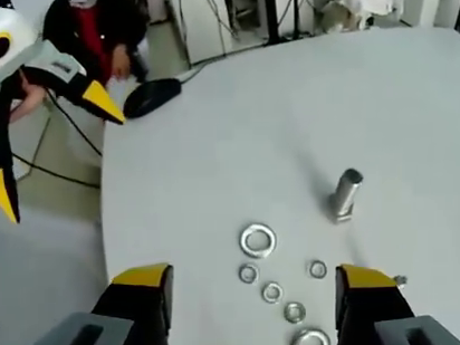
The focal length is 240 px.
Tell me how far into the scene the washer at (258, 254) sits, measured from the camera. [inches] Just the number. 8.7
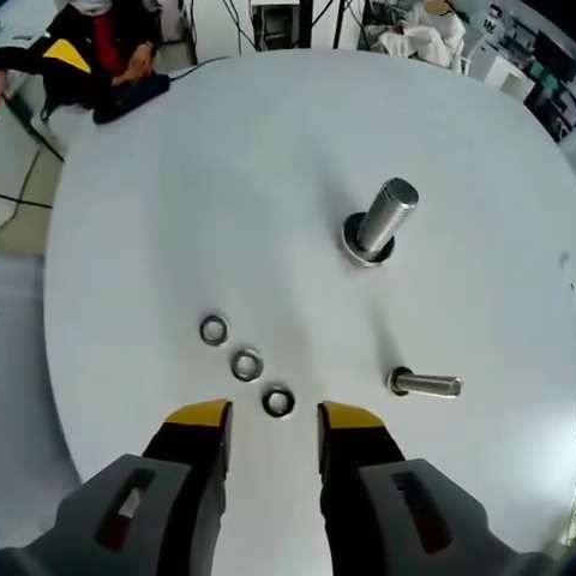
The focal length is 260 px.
Tell me how far into the scene the small washer at (247, 365) sits, measured from the camera. [inches] Just the number. 5.9
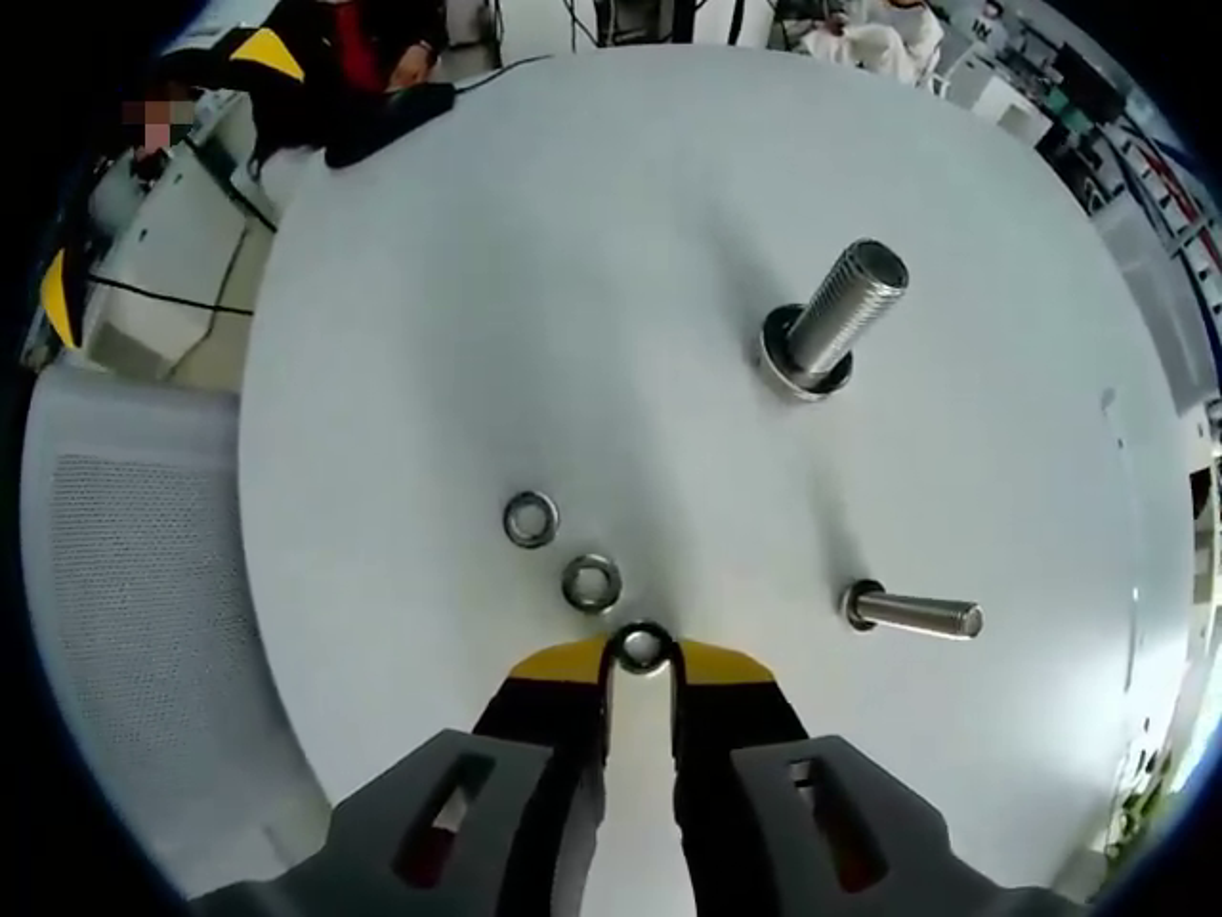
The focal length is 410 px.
Tell me how far into the scene the small washer at (587, 568) sits, measured from the camera. [inches] Just the number. 5.2
